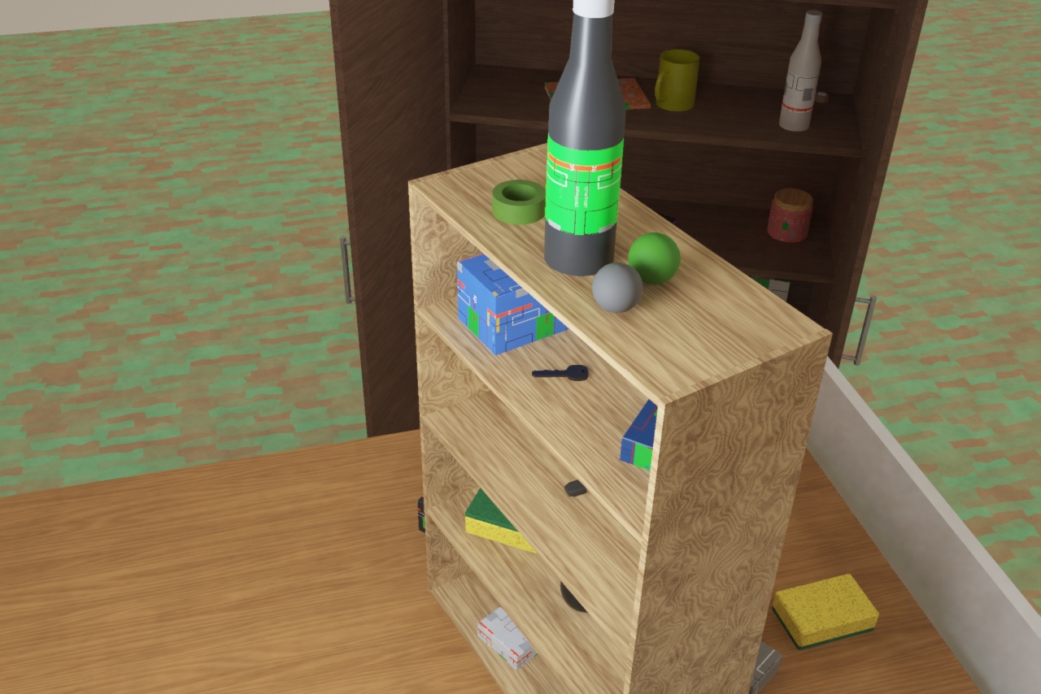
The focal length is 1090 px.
Prompt: What's the as-the-crow-flies distance from the ball at 655,258 to pixel 748,535 (millimetres)?
Response: 263 mm or so.

Prompt: Estimate the camera's range to the sponge at 825,611. Measure in millimetres.
Response: Depth: 1329 mm.

Prompt: Tell me the distance from the viewpoint to the bottle at 585,149. Measure in millimetres.
Response: 842 mm from the camera.

Prompt: From this vantage point, how far off is the ball at 655,258 (millimetres)?
Response: It's 874 mm away.

Prompt: closer to camera: pixel 748,535 or pixel 756,362?
Response: It looks like pixel 756,362 is nearer.

Prompt: pixel 552,327 or pixel 281,240 nearer to camera
Response: Pixel 552,327 is in front.

